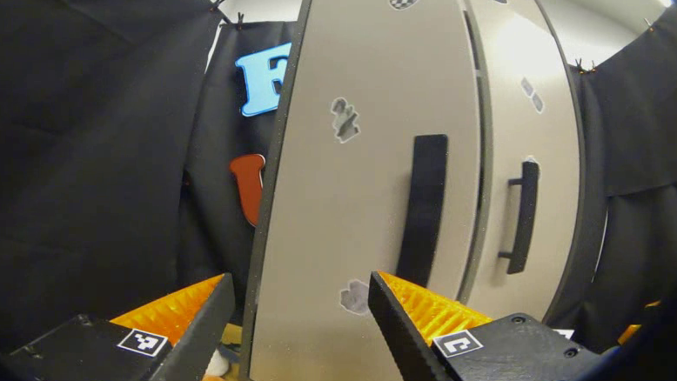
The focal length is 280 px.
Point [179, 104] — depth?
Roughly 37.3 inches.
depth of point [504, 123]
Roughly 12.2 inches.
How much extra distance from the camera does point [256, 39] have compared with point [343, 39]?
Roughly 31.8 inches.
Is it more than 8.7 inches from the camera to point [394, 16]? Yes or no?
Yes.
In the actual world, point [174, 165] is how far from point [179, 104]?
Roughly 11.1 inches.
